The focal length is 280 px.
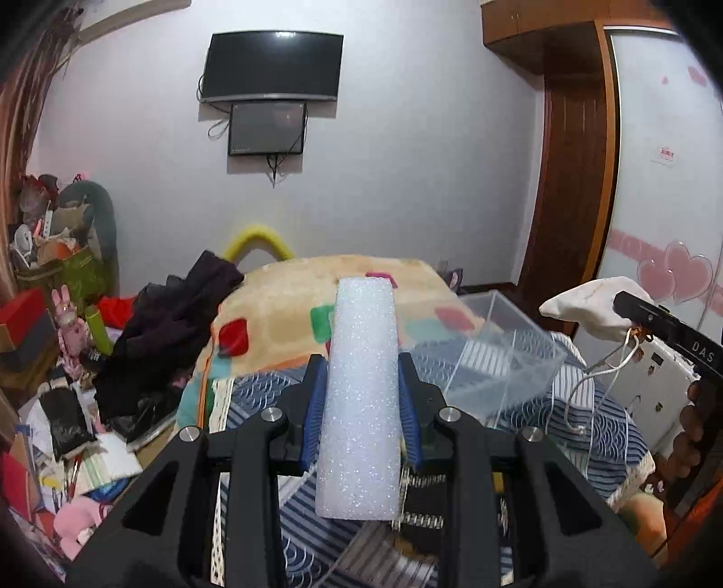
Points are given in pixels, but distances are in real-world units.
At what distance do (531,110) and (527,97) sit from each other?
0.120 metres

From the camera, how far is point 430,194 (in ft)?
5.624

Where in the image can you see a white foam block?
(362,398)

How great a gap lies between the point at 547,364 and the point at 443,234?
5.732 feet

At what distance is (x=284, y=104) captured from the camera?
3.757ft

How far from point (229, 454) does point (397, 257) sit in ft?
5.966

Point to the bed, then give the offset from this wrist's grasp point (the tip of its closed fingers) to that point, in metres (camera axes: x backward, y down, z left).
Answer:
(280,290), offset (-0.550, -0.041, 0.204)

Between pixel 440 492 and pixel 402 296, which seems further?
pixel 402 296

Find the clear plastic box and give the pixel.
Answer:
(502,362)

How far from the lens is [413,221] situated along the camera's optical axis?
1.759 m

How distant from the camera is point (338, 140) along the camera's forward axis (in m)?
1.387

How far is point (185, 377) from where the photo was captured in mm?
583

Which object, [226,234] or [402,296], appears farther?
[226,234]

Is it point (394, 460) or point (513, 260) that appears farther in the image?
point (513, 260)

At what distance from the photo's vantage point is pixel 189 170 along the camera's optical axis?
117.4cm

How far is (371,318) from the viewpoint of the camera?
130 millimetres

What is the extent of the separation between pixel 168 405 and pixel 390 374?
64.7 cm

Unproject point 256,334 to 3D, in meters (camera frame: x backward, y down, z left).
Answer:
(-0.570, 0.091, 0.229)

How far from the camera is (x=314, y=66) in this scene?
1.091 metres

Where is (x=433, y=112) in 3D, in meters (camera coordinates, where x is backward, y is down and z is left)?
(-1.463, -1.146, -0.453)
